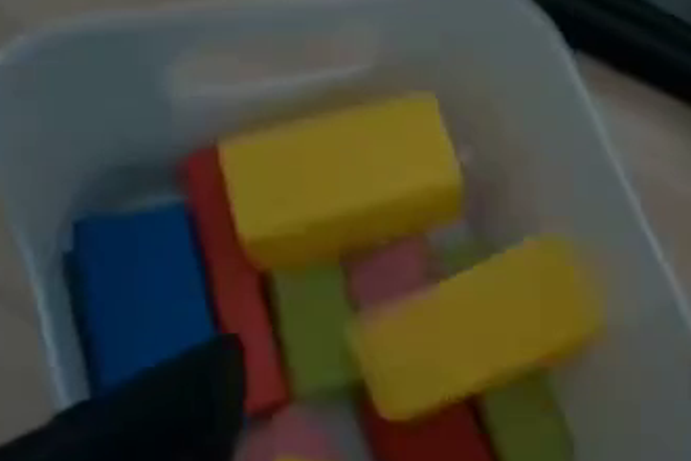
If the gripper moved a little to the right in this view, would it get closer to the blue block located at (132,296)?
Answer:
no
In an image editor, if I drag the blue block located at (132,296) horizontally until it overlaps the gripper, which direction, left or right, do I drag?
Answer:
right
